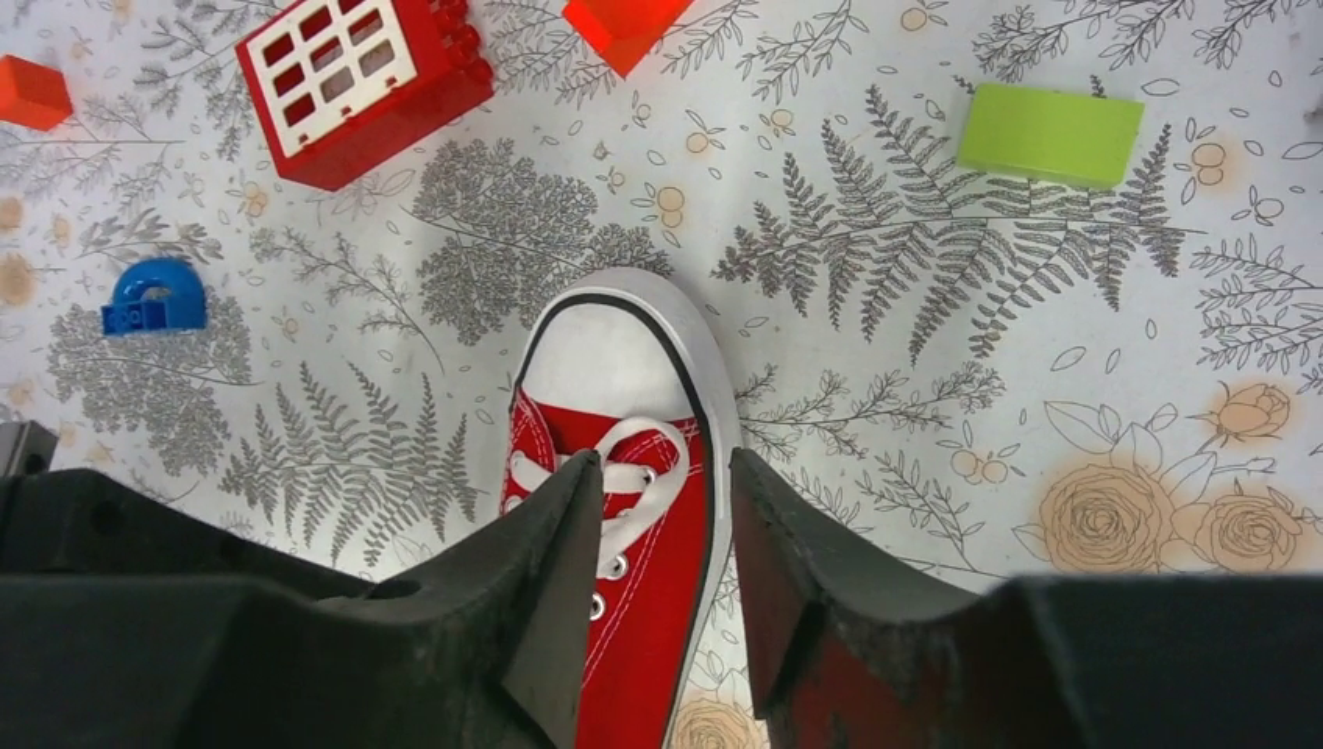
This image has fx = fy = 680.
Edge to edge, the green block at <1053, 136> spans 2.8 centimetres.
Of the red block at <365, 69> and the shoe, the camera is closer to the shoe.
